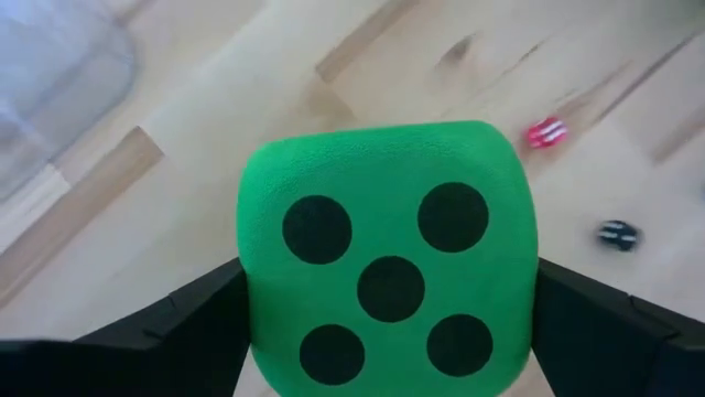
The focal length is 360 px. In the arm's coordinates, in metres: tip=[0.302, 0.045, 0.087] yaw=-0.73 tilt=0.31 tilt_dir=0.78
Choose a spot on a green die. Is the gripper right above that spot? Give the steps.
Green die: pixel (388, 221)
Going straight down, the gripper lands at: (388, 264)
Error right in the image ≈ -0.002 m
Error up in the image ≈ 0.016 m
Image right, in the arm's axes = (cos(yaw), sin(yaw)) = (cos(-0.73), sin(-0.73)) = (0.745, -0.667)
Image up, in the arm's axes = (-sin(yaw), cos(yaw)) = (0.667, 0.745)
Move = error right * image right + error up * image up = -0.002 * (0.745, -0.667) + 0.016 * (0.667, 0.745) = (0.009, 0.013) m
Goal = tip + move = (0.302, 0.045) + (0.009, 0.013) = (0.311, 0.058) m
Distance to move = sqrt(0.009^2 + 0.013^2) = 0.016 m
Lined up (within 0.02 m)? 0.016 < 0.02, so yes
